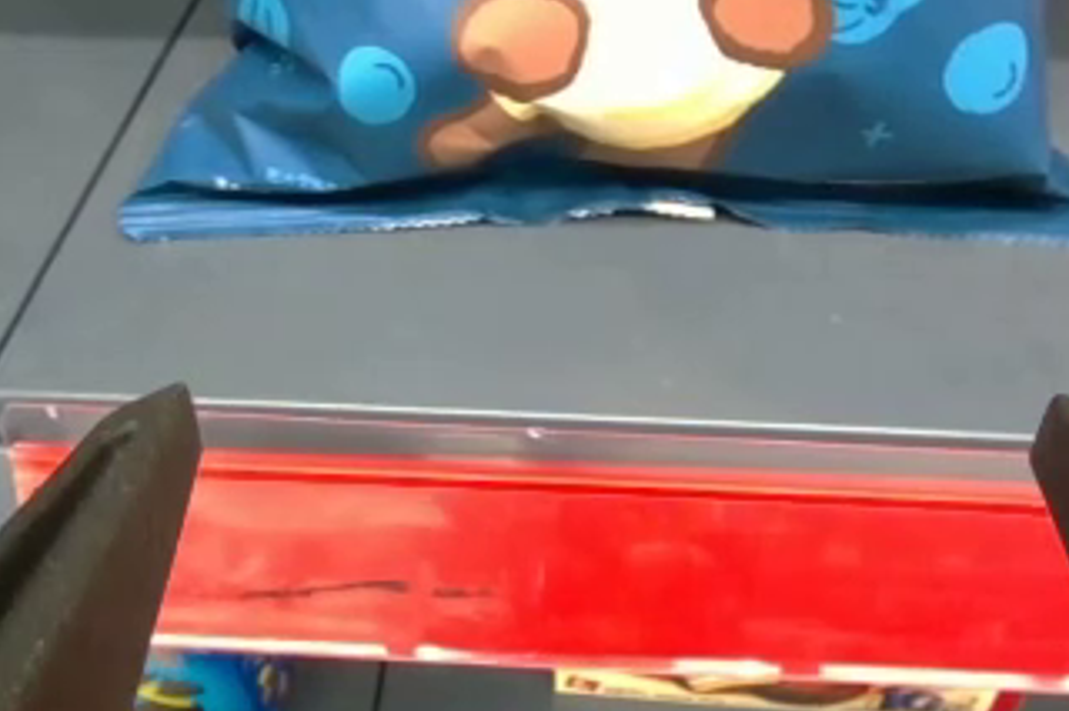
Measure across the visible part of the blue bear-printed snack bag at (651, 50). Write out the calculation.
Real size ≈ 15.5 cm
Edges: (238, 50), (1040, 50)
Size in pixels = 1040 − 238 = 802 px
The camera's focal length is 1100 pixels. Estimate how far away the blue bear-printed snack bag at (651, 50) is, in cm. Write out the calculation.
Depth = focal length × real size ÷ size in pixels = 1100 × 15.5 ÷ 802 = 21.3 cm
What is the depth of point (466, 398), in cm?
20.2
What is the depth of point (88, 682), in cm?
9.1
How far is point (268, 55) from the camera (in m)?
0.220
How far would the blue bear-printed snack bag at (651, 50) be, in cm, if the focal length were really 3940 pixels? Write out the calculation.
Depth = focal length × real size ÷ size in pixels = 3940 × 15.5 ÷ 802 = 76.1 cm
